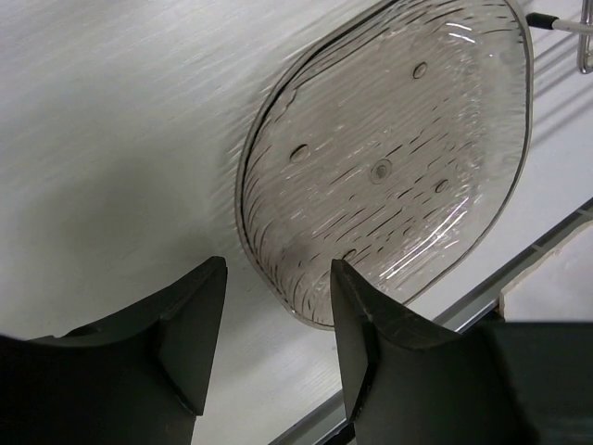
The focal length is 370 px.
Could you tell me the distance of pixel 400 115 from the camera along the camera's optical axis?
0.159m

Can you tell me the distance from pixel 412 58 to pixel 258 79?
2.68 inches

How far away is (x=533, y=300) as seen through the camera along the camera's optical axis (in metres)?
0.316

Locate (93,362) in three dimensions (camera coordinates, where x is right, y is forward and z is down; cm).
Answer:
(-2.9, 5.2, 2.0)

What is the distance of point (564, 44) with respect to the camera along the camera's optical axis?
0.185 m

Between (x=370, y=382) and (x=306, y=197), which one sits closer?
(x=370, y=382)

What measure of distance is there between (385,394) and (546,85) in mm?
206

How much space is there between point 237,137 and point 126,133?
0.123ft

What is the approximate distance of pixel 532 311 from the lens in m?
0.323

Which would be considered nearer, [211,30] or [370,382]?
[370,382]

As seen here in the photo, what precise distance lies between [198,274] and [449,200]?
0.487ft

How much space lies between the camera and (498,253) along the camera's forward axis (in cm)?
25.7

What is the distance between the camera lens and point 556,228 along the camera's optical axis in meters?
0.280

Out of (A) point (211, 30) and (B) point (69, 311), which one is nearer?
(A) point (211, 30)

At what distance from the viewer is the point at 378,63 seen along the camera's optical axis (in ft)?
0.467

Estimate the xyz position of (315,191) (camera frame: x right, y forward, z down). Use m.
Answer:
(0.011, 0.158, -0.015)

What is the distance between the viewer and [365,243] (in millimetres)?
188

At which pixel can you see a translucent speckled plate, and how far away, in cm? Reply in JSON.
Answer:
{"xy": [389, 158], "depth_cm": 16.8}
